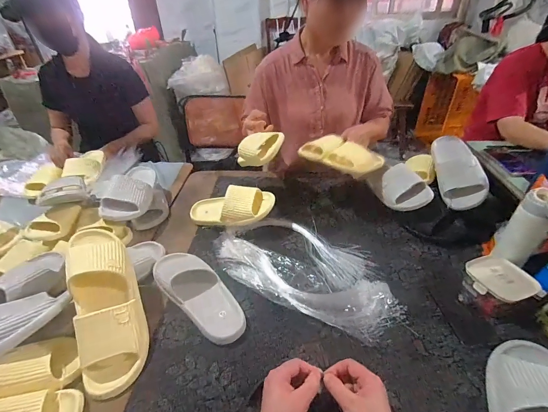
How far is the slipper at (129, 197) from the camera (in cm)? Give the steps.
Edge pixels: (99, 197), (153, 197)
Real size parallel to the image plane ~ 15.6 cm
Size in pixels = 153 - 99 = 54 px
Focal length ~ 290 px
Distance = focal length * real size / size in pixels = 290 * 15.6 / 54 = 83.8 cm
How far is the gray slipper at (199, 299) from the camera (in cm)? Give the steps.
Edge pixels: (164, 256), (241, 336)
Real size parallel to the image plane ~ 23.8 cm
Size in pixels = sqrt((241 - 164)**2 + (336 - 256)**2) = 111 px
Distance = focal length * real size / size in pixels = 290 * 23.8 / 111 = 62.2 cm
